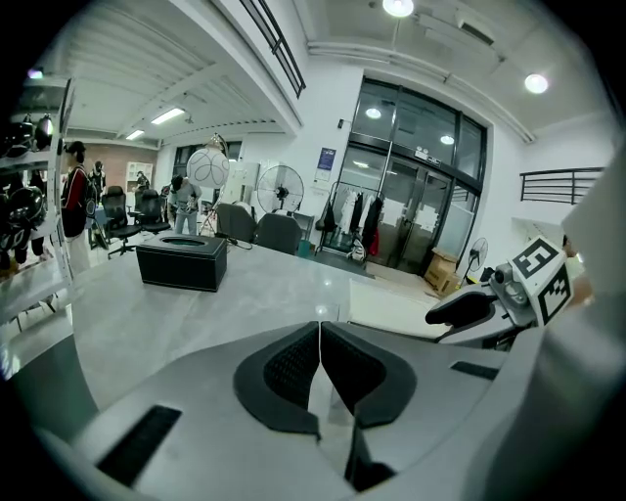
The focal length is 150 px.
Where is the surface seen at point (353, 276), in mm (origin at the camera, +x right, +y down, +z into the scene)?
(155, 102, 577)

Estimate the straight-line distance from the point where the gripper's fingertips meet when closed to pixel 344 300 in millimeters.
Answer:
316

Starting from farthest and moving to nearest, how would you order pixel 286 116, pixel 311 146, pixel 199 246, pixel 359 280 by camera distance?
1. pixel 311 146
2. pixel 286 116
3. pixel 359 280
4. pixel 199 246

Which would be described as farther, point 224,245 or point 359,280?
point 359,280

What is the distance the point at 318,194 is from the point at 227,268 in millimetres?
2765

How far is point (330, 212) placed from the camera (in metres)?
2.849

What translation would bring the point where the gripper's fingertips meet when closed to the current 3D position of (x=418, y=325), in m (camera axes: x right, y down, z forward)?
(0.194, 0.092, 0.127)

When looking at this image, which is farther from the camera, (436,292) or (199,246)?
(436,292)

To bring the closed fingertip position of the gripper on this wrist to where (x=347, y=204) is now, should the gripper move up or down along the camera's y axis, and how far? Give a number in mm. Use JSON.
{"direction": "up", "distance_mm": 942}

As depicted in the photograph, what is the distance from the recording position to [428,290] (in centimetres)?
243.1

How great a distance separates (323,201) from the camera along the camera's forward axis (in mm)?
2899

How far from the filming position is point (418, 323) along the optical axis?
0.793ft

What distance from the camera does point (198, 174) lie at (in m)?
0.313

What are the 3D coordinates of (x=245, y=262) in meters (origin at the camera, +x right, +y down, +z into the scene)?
(-0.237, 0.040, 0.474)

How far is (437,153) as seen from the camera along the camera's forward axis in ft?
7.889

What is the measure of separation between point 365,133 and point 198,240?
366.1cm

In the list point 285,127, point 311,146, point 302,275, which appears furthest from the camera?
point 311,146

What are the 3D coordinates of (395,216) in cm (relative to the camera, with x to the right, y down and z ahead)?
(174.4, -74.0, 292.4)

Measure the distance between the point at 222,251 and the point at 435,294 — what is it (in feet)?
10.946

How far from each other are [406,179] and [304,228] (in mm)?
2427

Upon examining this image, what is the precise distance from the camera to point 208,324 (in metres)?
0.219

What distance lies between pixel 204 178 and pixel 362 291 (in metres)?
0.499

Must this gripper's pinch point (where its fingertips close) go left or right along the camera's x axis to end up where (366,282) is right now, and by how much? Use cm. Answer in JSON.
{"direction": "right", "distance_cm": 18.9}

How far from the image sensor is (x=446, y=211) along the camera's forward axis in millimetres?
2628

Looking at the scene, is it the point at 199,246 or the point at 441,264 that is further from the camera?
the point at 441,264

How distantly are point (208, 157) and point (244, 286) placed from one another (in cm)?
36.4

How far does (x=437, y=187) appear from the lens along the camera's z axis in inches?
101.17
